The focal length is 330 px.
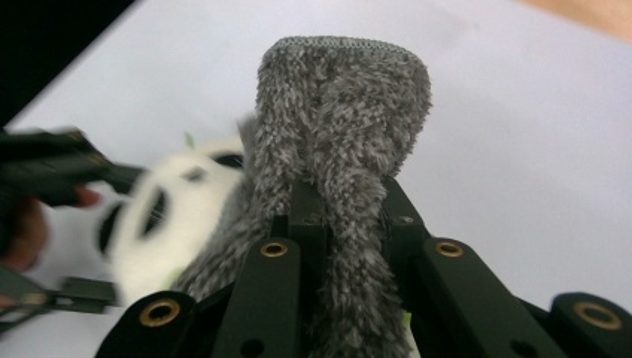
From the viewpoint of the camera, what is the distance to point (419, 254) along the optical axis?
74mm

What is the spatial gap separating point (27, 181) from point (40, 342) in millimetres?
166

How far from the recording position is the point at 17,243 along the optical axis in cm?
20.1

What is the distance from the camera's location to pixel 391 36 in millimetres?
279

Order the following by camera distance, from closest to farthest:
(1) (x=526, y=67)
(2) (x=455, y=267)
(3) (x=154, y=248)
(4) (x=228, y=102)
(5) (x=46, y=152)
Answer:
(2) (x=455, y=267) < (3) (x=154, y=248) < (5) (x=46, y=152) < (1) (x=526, y=67) < (4) (x=228, y=102)

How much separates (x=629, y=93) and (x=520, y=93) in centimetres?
6.5

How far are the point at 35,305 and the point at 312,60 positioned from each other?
167mm

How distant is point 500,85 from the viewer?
9.49 inches

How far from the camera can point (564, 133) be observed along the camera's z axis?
21.9cm

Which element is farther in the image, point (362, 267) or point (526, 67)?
point (526, 67)

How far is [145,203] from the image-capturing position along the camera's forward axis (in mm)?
173

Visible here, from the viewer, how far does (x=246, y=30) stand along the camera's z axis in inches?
12.64

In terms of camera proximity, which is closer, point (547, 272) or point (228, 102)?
point (547, 272)

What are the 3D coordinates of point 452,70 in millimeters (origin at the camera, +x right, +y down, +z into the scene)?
(108, -85, 254)

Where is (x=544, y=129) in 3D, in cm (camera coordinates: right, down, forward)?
(15.9, -3.4, 22.3)

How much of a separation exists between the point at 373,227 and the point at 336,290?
1.7 cm

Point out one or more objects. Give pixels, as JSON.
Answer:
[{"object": "grey fuzzy cloth", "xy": [339, 111]}]

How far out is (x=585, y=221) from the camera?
20.0 cm
